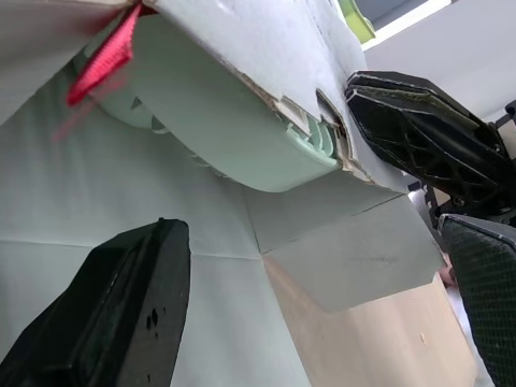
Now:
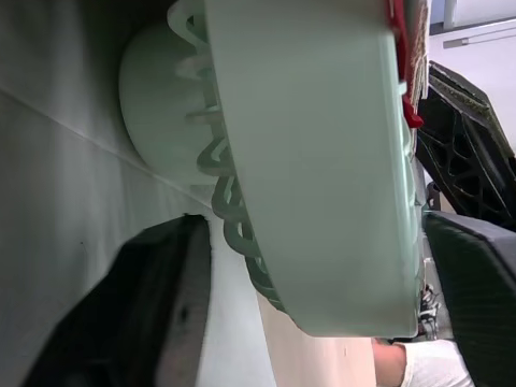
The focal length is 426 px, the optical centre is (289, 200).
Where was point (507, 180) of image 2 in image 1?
[480, 151]
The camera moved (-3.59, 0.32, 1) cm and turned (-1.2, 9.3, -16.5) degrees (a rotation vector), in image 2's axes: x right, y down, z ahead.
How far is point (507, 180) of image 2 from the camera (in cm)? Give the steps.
Match in image 1: (480, 151)
Lens distortion: small
Without the rotation = (480, 151) rotated by (1.2, -9.3, 16.5) degrees = (410, 189)
Shift in x = 410 - 507 = -97 px
Pixels from centre = 410 - 289 = 121 px
Depth = (focal length * move right - pixels from centre * move ahead) / shift = (426 * (-3.59) - 121 * 1) / (-97) = (-1529.34 - 121) / (-97) = -1650.34 / (-97) = 17.0 cm
